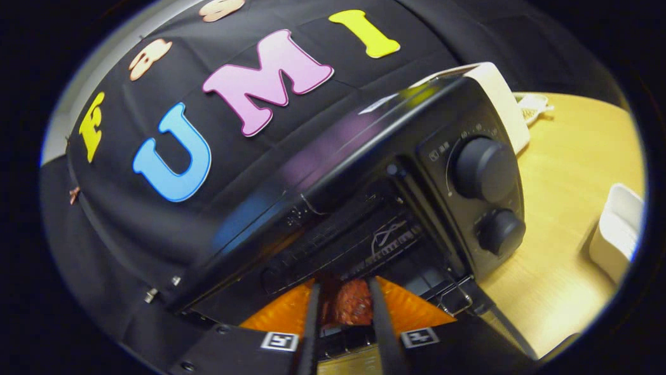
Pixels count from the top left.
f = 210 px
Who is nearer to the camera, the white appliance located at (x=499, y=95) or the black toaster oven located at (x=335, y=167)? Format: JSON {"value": "black toaster oven"}
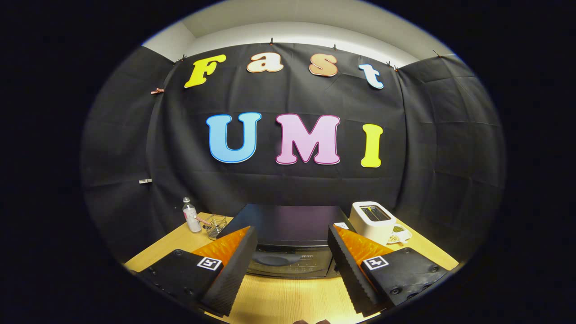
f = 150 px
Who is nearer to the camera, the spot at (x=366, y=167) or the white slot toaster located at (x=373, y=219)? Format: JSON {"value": "white slot toaster located at (x=373, y=219)"}
